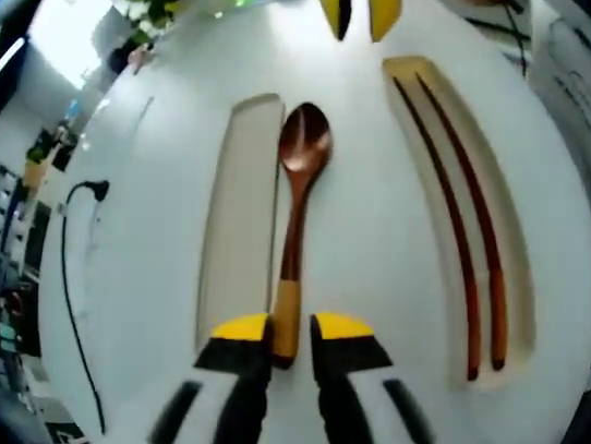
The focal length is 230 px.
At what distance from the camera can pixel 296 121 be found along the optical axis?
0.523 ft

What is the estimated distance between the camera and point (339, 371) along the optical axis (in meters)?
0.07

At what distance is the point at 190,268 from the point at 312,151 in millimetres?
127

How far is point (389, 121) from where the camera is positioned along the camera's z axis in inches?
5.95

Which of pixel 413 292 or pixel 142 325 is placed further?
pixel 142 325

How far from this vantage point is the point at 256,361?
70mm

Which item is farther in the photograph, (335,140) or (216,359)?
(335,140)

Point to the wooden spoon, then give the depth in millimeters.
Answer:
(298, 191), 148 millimeters

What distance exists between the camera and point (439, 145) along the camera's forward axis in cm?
13.1

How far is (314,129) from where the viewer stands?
15.4cm

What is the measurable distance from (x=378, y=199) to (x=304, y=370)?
114 millimetres

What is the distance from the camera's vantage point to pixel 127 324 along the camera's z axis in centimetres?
16.7

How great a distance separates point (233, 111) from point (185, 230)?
0.12 meters

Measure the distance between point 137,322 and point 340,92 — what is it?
0.28 metres

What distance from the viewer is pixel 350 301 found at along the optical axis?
0.399ft

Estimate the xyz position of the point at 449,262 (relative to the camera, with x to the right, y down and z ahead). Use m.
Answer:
(0.089, 0.024, 0.109)

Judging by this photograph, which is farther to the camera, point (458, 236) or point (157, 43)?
point (157, 43)

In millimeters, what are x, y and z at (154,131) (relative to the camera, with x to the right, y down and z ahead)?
(-202, -128, 262)
